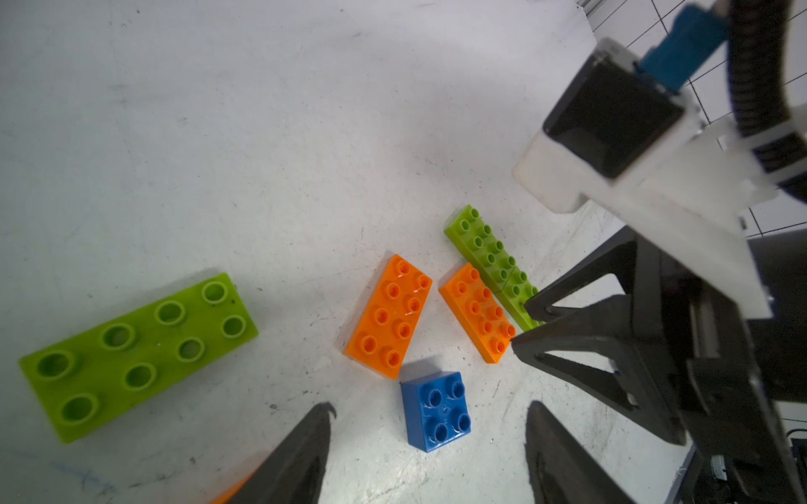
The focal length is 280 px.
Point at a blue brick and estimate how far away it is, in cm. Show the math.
Location: (435, 410)
Endpoints: (405, 417), (466, 406)
Size in pixels = √((466 − 405)² + (417 − 406)²) = 62 px
Physical size ≈ 3.6 cm
Depth = focal length × physical size ÷ size in pixels = 280 × 3.6 ÷ 62 = 16.3 cm
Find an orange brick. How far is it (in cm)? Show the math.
Location: (388, 322)
Endpoints: (369, 366), (416, 268)
Size in pixels = √((416 − 369)² + (366 − 268)²) = 109 px
Physical size ≈ 6.2 cm
Depth = focal length × physical size ÷ size in pixels = 280 × 6.2 ÷ 109 = 15.9 cm
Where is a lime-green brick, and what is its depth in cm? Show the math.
Location: (93, 375)
Endpoints: (122, 316), (161, 390)
Size in pixels = √((161 − 122)² + (390 − 316)²) = 84 px
Physical size ≈ 3.0 cm
Depth = focal length × physical size ÷ size in pixels = 280 × 3.0 ÷ 84 = 10.0 cm
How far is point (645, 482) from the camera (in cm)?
27.0
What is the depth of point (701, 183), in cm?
8.7
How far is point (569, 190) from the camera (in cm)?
10.1
